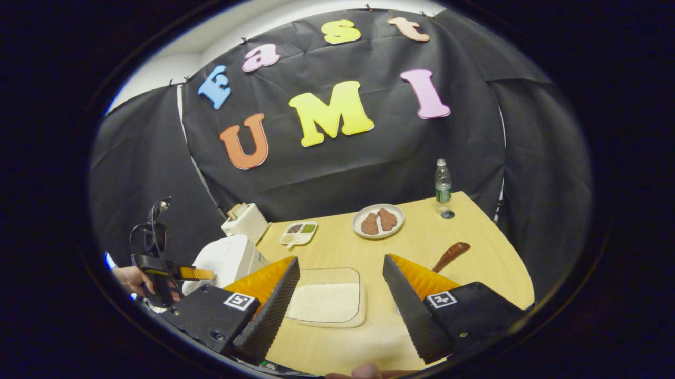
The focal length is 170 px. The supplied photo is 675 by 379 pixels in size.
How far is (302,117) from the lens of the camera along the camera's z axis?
752 millimetres

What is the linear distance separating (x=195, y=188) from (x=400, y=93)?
1.263 meters

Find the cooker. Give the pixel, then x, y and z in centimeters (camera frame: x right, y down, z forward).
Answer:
[227,261], at (-30.1, 20.9, 35.0)

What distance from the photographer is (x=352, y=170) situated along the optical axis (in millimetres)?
812

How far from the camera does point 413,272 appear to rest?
0.104 metres

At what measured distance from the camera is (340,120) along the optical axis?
0.744 m

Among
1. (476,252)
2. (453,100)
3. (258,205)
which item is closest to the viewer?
(476,252)

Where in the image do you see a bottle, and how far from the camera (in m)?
(443, 184), 0.518 m

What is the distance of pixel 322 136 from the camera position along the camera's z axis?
2.556ft

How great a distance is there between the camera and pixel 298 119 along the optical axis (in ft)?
2.485

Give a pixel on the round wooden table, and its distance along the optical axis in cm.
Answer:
(474, 248), 35.4 cm

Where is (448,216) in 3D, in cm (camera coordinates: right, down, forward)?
(41.0, 10.0, 53.5)

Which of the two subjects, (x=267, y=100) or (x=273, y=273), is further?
(x=267, y=100)

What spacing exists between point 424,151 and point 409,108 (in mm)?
255

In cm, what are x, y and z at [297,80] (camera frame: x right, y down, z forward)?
(-21.1, -66.1, 67.3)

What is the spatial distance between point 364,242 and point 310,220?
0.350m

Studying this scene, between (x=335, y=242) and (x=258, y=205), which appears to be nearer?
(x=335, y=242)

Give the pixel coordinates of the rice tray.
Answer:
(327, 299)

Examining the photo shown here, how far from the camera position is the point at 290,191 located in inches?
34.82

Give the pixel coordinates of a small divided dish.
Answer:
(298,231)

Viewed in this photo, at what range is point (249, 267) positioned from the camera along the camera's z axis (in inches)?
14.46

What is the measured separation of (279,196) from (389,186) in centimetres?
59.2
